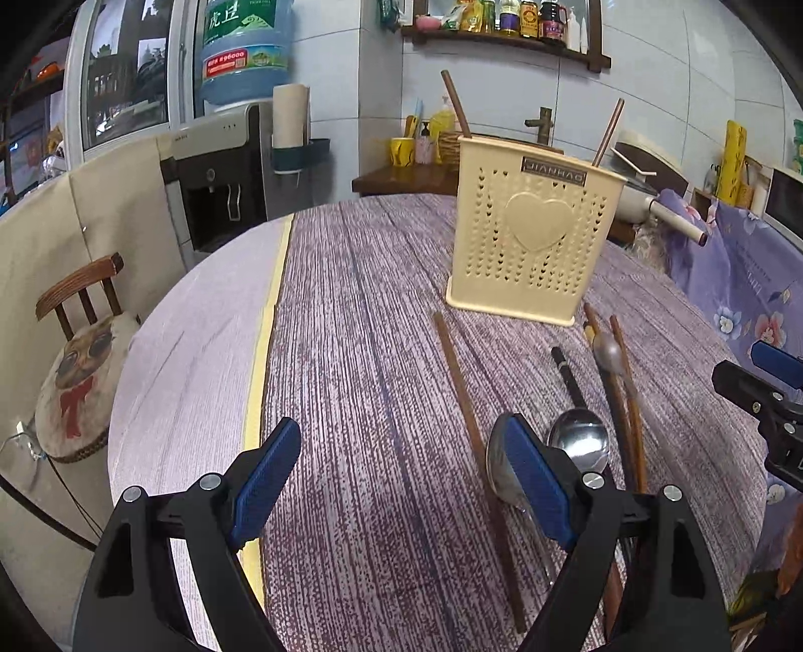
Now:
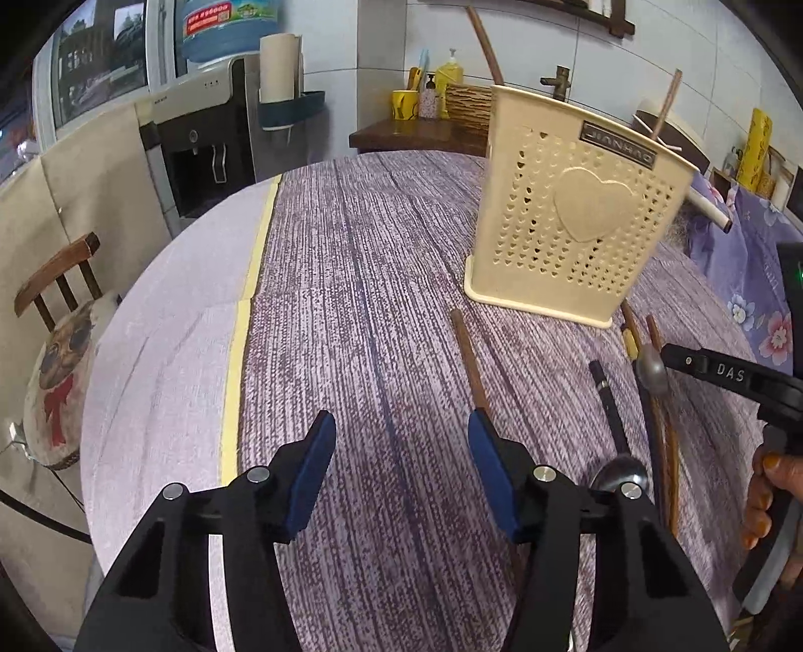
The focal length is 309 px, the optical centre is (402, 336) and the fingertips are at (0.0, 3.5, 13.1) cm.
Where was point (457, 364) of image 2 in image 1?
[438, 349]
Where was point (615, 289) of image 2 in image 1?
[570, 290]
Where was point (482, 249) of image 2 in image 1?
[457, 264]
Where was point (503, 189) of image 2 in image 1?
[468, 216]
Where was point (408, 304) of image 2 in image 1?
[400, 310]
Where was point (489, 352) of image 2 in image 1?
[464, 342]
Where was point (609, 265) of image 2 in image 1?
[561, 270]
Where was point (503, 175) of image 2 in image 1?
[467, 205]
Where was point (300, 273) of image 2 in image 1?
[314, 289]
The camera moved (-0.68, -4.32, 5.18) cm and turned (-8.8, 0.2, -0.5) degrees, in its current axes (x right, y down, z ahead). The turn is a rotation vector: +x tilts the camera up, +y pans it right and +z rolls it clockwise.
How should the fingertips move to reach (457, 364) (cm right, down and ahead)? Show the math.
Same point in image 1: (438, 349)
Lens distortion: small
Without the rotation = (438, 349) rotated by (8.8, -0.2, 0.5) degrees = (437, 302)
Disparity in y = 302 - 364 = -62 px
Pixels from centre = 302 - 336 = -34 px
Depth = (focal length * move down - pixels from centre * move ahead) / disparity = (309 * (-4.32) - (-34) * 5.18) / (-62) = (-1334.88 - (-176.12)) / (-62) = -1158.76 / (-62) = 18.7 cm
Right of the camera = (x - centre x) * depth / focal length = (457 - 402) * 18.7 / 309 = 3.3 cm
Down from the camera = (y - centre y) * depth / focal length = (364 - 336) * 18.7 / 309 = 1.7 cm
Offset = (right, down, depth) - fingertips = (3.3, 1.7, 18.7) - (0.0, 3.5, 13.1) = (3.3, -1.8, 5.6) cm
Between the fingers? no
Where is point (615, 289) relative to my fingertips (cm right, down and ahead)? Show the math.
Same point in image 1: (570, 290)
Lens distortion: significant, but it mostly cancels in the depth
Without the rotation = (570, 290) rotated by (8.8, -0.2, 0.5) degrees = (575, 242)
Disparity in y = 242 - 289 = -47 px
Pixels from centre = 242 - 336 = -94 px
Depth = (focal length * move down - pixels from centre * move ahead) / disparity = (309 * (-4.32) - (-94) * 5.18) / (-47) = (-1334.88 - (-486.92)) / (-47) = -847.96 / (-47) = 18.0 cm
Right of the camera: about 15.2 cm
Down from the camera: about -3.4 cm
Offset = (right, down, depth) - fingertips = (15.2, -3.4, 18.0) - (0.0, 3.5, 13.1) = (15.2, -6.9, 4.9) cm
Between the fingers? no
